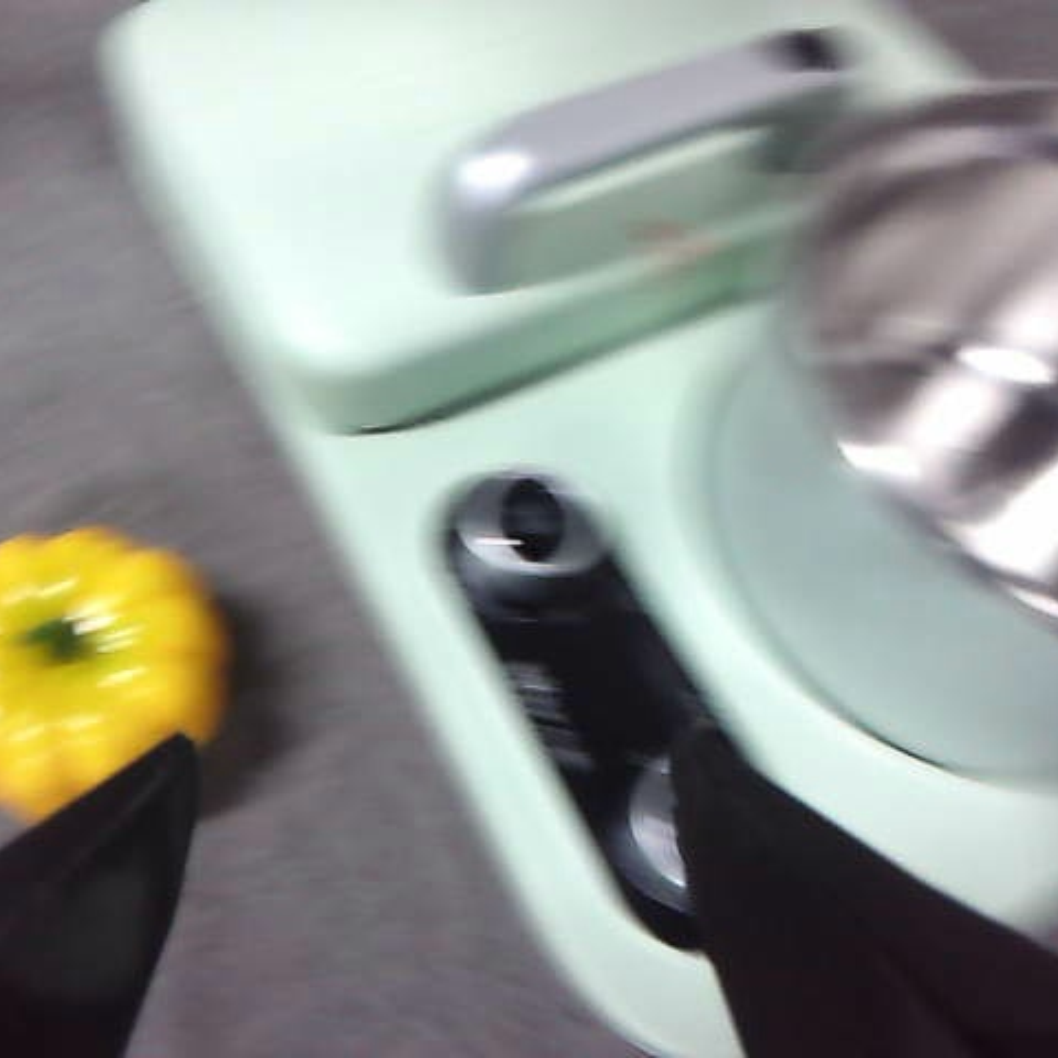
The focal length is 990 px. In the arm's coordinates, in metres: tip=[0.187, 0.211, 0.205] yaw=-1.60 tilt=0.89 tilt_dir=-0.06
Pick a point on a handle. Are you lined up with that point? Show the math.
Handle: pixel (783, 82)
Where the gripper would land if lowered vertically: (402, 954)
Error right in the image: about 0.095 m
Error up in the image: about 0.203 m
Image right, in the arm's axes = (cos(yaw), sin(yaw)) = (cos(-1.60), sin(-1.60)) = (-0.029, -1.000)
Image up, in the arm's axes = (-sin(yaw), cos(yaw)) = (1.000, -0.029)
Move = error right * image right + error up * image up = 0.095 * (-0.029, -1.000) + 0.203 * (1.000, -0.029) = (0.200, -0.101) m
New position = tip + move = (0.187, 0.211) + (0.200, -0.101) = (0.387, 0.110) m
Distance to move = sqrt(0.200^2 + (-0.101)^2) = 0.224 m
Lined up (within 0.02 m)? 0.224 >= 0.02, so no
